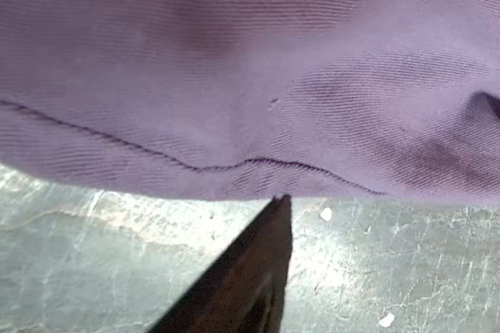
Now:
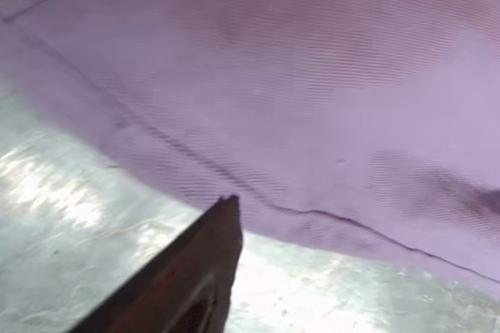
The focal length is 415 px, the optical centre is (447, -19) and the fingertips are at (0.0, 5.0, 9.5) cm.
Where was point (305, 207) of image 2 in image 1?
[236, 160]
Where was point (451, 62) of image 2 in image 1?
out of view
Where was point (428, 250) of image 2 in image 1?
[396, 193]
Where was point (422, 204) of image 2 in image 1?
[384, 141]
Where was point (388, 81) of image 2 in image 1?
[320, 14]
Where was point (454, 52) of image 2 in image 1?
out of view
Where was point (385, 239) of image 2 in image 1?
[346, 183]
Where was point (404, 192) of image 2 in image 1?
[362, 129]
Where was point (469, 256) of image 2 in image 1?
[440, 199]
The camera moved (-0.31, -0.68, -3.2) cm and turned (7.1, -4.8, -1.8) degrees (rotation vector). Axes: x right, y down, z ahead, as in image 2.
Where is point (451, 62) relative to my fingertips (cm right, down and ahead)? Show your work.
Same point in image 1: out of view, so can't triangulate
Depth by eye ≈ 19.2 cm
Right of the camera ≈ 0.2 cm
Down from the camera ≈ 3.5 cm
Offset = (right, down, depth) - fingertips = (0.2, 3.5, 19.2) - (0.0, 5.0, 9.5) = (0.2, -1.5, 9.7) cm
Between the fingers? no
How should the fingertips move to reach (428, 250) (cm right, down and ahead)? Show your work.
Same point in image 1: (396, 193)
Lens distortion: small, but non-square pixels can throw off triangulation
Depth by eye ≈ 24.2 cm
Right of the camera ≈ -1.1 cm
Down from the camera ≈ 14.7 cm
Offset = (right, down, depth) - fingertips = (-1.1, 14.7, 24.2) - (0.0, 5.0, 9.5) = (-1.1, 9.7, 14.7) cm
Between the fingers? no
